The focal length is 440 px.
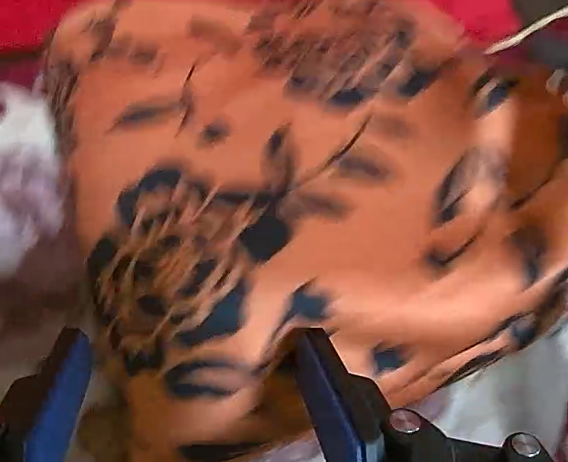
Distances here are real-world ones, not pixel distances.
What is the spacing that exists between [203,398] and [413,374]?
0.07 m

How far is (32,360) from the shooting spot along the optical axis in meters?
0.17

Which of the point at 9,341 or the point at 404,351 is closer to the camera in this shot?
the point at 404,351

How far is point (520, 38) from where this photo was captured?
0.59 m

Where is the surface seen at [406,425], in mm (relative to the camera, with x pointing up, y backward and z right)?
(-39, -81, 27)

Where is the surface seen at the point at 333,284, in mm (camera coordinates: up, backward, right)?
(-16, -132, 15)

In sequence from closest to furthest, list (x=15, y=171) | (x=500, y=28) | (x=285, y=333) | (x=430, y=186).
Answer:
1. (x=285, y=333)
2. (x=430, y=186)
3. (x=15, y=171)
4. (x=500, y=28)

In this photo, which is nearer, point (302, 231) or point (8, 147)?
point (302, 231)

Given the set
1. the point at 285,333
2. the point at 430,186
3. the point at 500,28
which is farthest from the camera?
the point at 500,28

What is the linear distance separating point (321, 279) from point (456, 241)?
5.0 cm

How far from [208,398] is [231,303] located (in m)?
0.03

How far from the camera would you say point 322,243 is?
13.9cm

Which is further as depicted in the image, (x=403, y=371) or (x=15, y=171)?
(x=15, y=171)

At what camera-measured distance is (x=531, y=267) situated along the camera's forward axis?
0.447 feet

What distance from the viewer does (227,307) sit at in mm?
123

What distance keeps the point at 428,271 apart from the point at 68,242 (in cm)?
17.5

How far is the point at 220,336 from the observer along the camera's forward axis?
12.0cm

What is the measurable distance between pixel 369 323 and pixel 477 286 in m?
0.04

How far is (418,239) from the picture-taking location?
142 millimetres

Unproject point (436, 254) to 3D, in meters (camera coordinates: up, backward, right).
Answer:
(-0.008, -0.140, 0.051)

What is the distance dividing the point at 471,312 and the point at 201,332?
0.09 metres

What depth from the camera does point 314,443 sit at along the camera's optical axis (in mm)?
183

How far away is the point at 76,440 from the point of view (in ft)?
0.51
